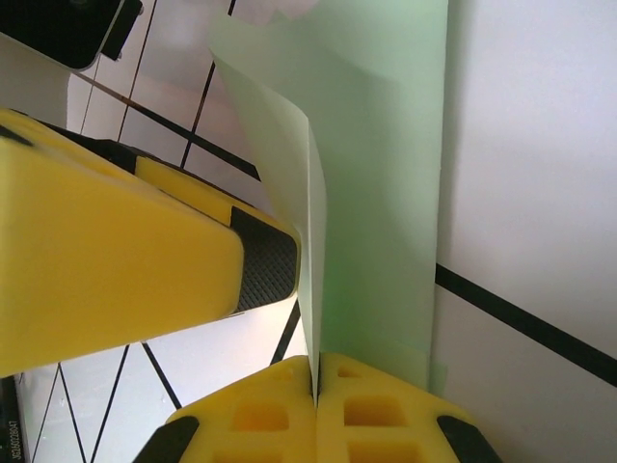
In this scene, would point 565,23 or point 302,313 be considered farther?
point 302,313

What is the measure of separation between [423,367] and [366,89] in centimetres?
7.2

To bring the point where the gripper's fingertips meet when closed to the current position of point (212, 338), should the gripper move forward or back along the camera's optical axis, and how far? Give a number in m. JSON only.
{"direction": "forward", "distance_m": 0.051}

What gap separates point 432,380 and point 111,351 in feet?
0.64

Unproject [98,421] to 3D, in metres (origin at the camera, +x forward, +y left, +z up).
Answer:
(0.216, 0.120, -0.106)

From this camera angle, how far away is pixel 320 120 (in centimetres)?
11.4

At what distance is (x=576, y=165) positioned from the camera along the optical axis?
0.223 feet

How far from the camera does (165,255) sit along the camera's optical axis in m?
0.06

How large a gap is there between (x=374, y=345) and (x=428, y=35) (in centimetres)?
7.6

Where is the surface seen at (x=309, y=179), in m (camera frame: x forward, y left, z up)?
(0.109, -0.001, 0.016)

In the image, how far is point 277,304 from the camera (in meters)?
0.12

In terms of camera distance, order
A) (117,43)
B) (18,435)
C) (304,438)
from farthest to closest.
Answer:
1. (18,435)
2. (117,43)
3. (304,438)

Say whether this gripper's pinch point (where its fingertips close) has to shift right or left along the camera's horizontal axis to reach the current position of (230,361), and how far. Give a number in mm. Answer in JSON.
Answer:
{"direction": "left", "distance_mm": 29}

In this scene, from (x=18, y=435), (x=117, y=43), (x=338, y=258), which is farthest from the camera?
(x=18, y=435)

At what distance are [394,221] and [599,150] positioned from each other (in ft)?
0.14

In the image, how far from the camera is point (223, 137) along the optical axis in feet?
0.51

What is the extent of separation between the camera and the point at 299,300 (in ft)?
0.37

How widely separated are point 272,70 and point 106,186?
0.316ft

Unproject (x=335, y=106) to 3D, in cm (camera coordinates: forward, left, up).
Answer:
(11.0, -0.8, 3.7)

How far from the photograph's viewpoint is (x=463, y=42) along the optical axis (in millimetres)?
86

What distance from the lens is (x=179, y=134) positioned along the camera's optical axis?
0.606 feet

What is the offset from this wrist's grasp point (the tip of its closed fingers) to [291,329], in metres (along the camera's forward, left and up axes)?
(0.022, 0.007, 0.006)

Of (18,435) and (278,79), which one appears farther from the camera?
(18,435)

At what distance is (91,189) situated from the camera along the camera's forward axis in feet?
0.18

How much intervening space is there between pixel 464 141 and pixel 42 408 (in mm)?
368

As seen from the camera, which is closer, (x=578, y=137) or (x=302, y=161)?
(x=578, y=137)

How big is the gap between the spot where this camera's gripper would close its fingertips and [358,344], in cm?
1.3
